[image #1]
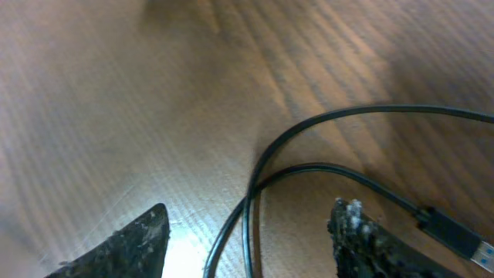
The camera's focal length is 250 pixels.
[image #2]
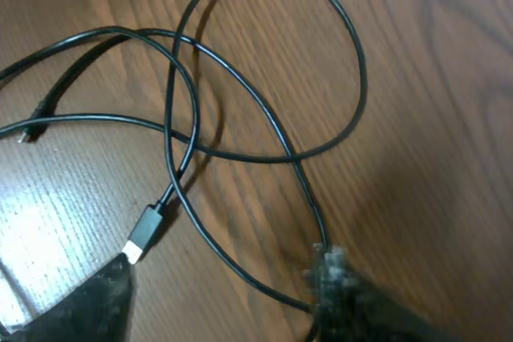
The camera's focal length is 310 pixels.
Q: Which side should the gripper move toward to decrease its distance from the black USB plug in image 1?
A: right
